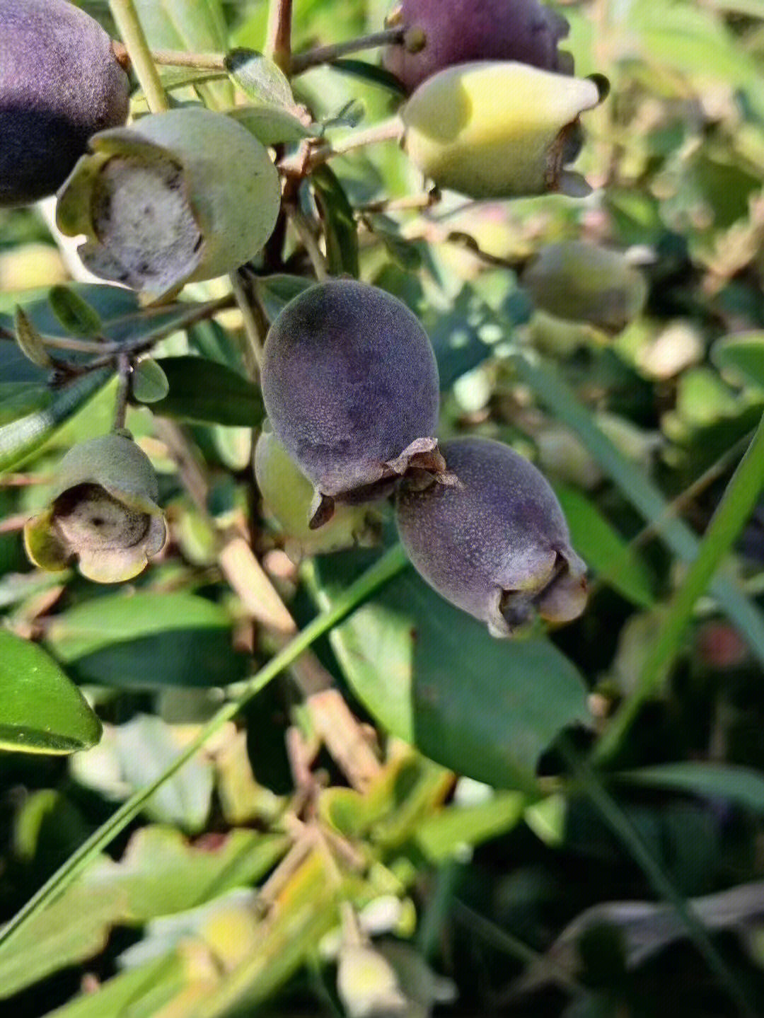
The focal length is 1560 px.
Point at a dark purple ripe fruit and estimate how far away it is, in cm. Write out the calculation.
Position in the image: (351, 391)
Edge pixels: (334, 279), (367, 499)
Size in pixels = √((367 − 334)² + (499 − 279)²) = 222 px
Real size ≈ 1.4 cm
Distance from the camera = focal length × real size / size in pixels = 1560 × 1.4 / 222 = 9.8 cm
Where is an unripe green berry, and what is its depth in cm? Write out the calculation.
Position in the image: (499, 129)
Edge pixels: (405, 129), (580, 129)
Size in pixels = 580 − 405 = 175 px
Real size ≈ 1.1 cm
Distance from the camera = focal length × real size / size in pixels = 1560 × 1.1 / 175 = 9.8 cm
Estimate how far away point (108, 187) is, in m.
0.090
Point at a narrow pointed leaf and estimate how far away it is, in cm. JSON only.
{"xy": [30, 340], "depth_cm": 10.3}
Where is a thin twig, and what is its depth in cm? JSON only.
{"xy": [344, 49], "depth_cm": 10.5}
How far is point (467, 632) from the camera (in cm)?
13.3
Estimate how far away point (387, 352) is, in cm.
9.7
